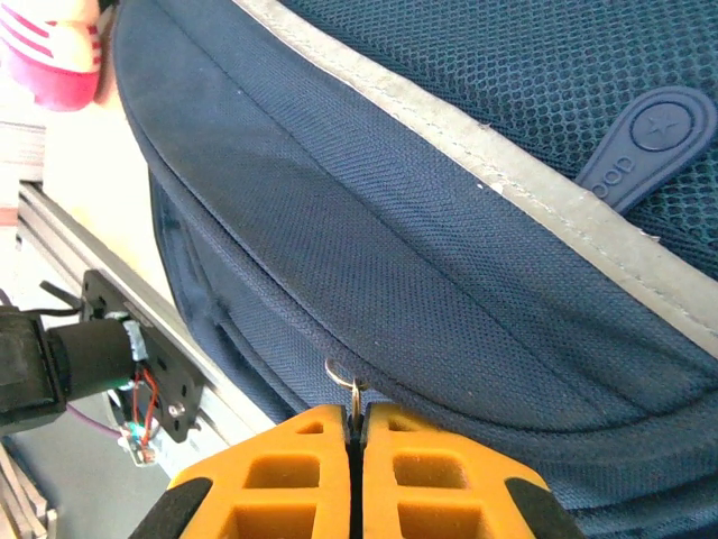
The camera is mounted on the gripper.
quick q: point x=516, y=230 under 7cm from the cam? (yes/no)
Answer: no
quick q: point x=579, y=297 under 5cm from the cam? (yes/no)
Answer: no
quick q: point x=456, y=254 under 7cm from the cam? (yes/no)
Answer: no
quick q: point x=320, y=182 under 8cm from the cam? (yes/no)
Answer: no
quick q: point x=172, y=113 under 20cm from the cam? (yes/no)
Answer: yes
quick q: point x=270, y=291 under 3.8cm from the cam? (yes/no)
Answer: no
